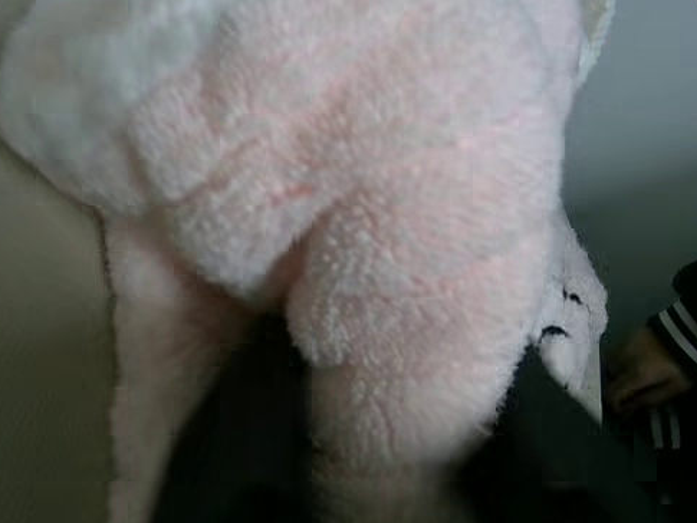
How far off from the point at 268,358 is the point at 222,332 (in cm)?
1.3

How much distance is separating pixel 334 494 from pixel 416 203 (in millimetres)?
36

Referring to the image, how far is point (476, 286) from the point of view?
6.4 centimetres

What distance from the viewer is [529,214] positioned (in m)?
0.066

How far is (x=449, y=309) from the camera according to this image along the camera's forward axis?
0.064 metres

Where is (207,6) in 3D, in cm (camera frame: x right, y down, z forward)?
(-1.5, -2.8, 6.2)

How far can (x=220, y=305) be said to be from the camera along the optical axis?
0.078 metres

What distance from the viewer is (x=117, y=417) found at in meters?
0.083

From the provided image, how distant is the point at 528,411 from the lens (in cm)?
6.5

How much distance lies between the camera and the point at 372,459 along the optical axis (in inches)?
2.60

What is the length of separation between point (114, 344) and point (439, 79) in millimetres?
63

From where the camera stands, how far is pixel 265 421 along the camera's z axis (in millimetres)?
62

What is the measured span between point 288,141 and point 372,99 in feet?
0.034

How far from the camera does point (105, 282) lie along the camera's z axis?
91 millimetres

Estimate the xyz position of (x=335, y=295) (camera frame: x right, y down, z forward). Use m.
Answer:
(-0.001, 0.004, 0.064)

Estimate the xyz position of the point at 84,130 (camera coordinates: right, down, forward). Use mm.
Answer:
(-32, -16, 67)

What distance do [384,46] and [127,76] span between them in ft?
0.095

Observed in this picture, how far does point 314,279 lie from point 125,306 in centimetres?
3.4
